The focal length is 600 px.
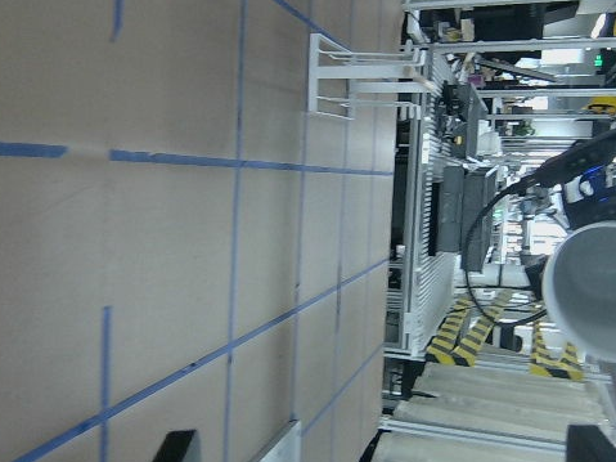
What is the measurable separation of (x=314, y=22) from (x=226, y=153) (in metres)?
0.36

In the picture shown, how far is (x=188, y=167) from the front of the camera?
707mm

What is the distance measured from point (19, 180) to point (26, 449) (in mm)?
224

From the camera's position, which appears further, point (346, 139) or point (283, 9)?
point (346, 139)

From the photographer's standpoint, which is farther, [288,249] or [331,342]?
[331,342]

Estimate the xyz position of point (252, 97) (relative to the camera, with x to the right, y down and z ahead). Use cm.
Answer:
(-7.8, -18.9, 84.3)

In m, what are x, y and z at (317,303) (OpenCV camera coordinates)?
(0.017, 0.133, 1.104)

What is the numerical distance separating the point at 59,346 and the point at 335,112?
28.20 inches

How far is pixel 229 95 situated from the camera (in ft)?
2.58

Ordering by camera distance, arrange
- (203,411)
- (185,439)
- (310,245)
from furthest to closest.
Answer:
(310,245) > (203,411) > (185,439)

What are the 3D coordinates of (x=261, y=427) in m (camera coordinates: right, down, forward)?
(-0.072, 0.309, 0.943)

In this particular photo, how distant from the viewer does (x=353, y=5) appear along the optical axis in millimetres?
1186

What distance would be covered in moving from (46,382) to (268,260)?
1.421ft

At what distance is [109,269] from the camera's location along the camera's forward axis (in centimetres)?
59.8

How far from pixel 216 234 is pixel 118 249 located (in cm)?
18.7

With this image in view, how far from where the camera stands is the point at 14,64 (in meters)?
0.47

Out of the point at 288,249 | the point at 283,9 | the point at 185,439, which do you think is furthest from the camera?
the point at 288,249

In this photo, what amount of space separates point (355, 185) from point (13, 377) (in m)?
0.86

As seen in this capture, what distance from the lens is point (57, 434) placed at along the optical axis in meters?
0.54

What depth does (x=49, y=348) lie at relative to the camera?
52.9cm

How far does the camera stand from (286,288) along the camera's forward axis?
98.4 centimetres

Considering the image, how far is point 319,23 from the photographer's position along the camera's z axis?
3.407 feet

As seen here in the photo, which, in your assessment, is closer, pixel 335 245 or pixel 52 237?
pixel 52 237
